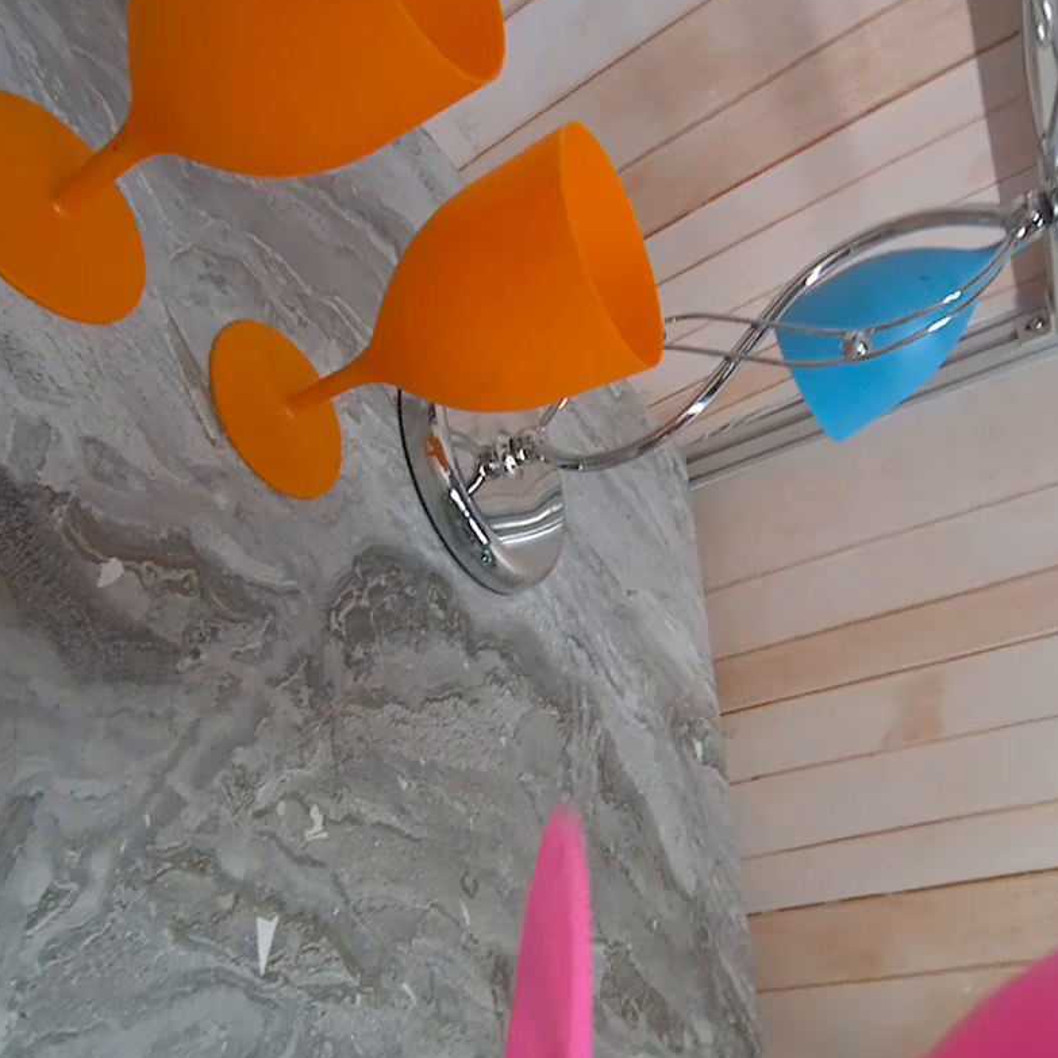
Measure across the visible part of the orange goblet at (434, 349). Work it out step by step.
Real span ≈ 18.5 cm
Edges: (246, 461), (640, 227)
Span in pixels = √((640 − 246)² + (461 − 227)²) = 458 px
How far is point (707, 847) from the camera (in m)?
0.75
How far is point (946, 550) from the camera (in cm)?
86.4
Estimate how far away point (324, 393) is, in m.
0.39
